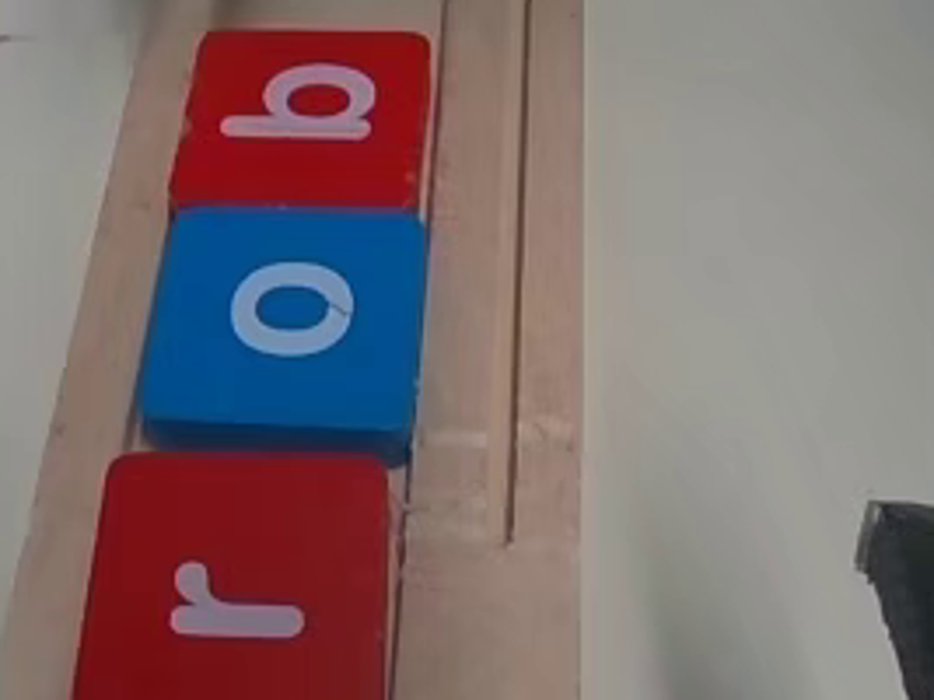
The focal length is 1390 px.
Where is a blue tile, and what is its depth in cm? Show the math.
Pixel: (285, 316)
Endpoints: (152, 320), (417, 339)
Size in pixels = sqrt((417 - 152)^2 + (339 - 320)^2) = 266 px
Physical size: about 2.8 cm
Distance = focal length * physical size / size in pixels = 1390 * 2.8 / 266 = 14.6 cm
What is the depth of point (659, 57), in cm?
17.5
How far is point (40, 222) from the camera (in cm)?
16.8
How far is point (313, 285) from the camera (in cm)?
14.6
